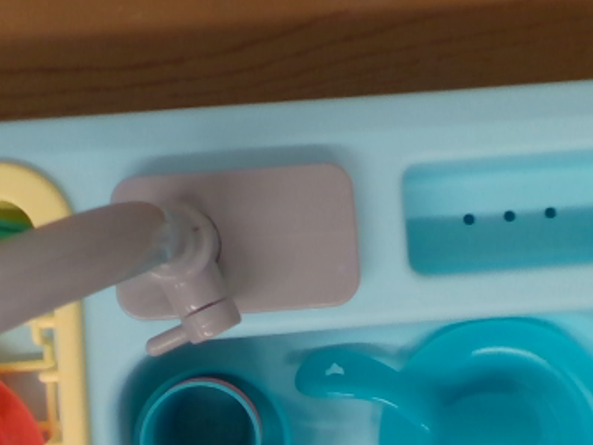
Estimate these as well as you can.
Depth comparison of the spot at pixel (142, 77) and the spot at pixel (418, 176): the farther is the spot at pixel (142, 77).
Depth comparison of the spot at pixel (578, 17) and the spot at pixel (406, 280): the farther is the spot at pixel (578, 17).
Depth comparison of the spot at pixel (459, 84) and the spot at pixel (375, 391): the farther is the spot at pixel (459, 84).
Measured from the camera, the spot at pixel (137, 374) is 0.373 metres away.
The direct distance between the spot at pixel (459, 84) and the spot at pixel (406, 280) works out to 0.142 metres.
Straight-line distance, the spot at pixel (375, 391) to the spot at pixel (418, 176): 0.086 metres.
Taking depth into account, the spot at pixel (142, 77) and the spot at pixel (578, 17) are 0.200 metres apart.
